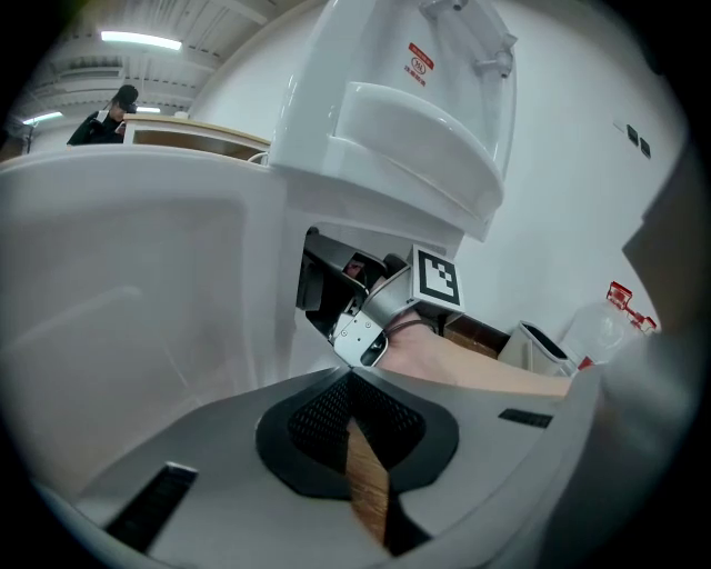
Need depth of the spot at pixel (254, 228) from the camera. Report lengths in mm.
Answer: 85 mm
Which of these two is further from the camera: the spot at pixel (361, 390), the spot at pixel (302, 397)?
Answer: the spot at pixel (361, 390)
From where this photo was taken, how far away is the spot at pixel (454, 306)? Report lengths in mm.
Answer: 148 mm
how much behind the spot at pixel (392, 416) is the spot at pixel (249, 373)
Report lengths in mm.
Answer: 66 mm
